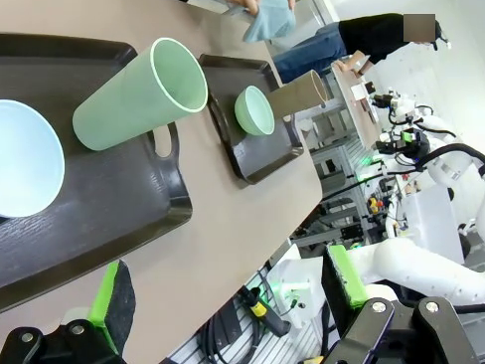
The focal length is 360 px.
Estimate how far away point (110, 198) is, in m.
0.47
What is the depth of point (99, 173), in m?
0.47
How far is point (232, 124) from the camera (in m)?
0.77
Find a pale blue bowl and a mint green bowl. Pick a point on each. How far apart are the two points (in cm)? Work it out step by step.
Pale blue bowl: pixel (22, 146), depth ≈ 33.9 cm
Mint green bowl: pixel (253, 111), depth ≈ 79.6 cm
Offset across the image ≈ 30.6 cm
Depth offset = 79.6 - 33.9 = 45.7 cm
Total distance = √(offset across the image² + depth offset²) = √(30.6² + 45.7²) = 55.0 cm
